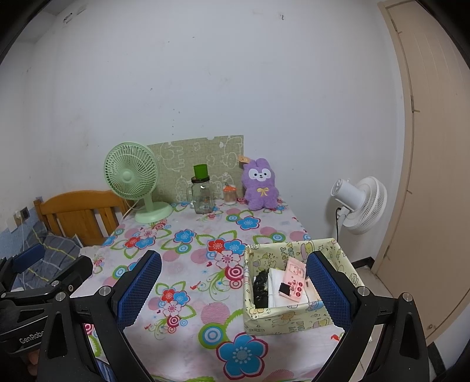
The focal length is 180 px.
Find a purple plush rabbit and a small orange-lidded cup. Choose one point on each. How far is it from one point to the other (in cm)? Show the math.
Purple plush rabbit: pixel (260, 185), depth ~ 69.6 cm
Small orange-lidded cup: pixel (230, 194), depth ~ 74.7 cm
Gap in the image plane ~ 12.3 cm
Depth gap = 74.7 - 69.6 = 5.1 cm
Total distance = sqrt(gap in the image plane**2 + depth gap**2) = sqrt(12.3**2 + 5.1**2) = 13.3 cm
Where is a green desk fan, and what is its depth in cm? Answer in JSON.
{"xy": [135, 182], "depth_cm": 55.5}
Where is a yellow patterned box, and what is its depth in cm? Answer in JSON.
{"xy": [289, 321], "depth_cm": 22.2}
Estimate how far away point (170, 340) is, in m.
0.242
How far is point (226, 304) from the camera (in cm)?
32.7
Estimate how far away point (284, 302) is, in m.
0.248
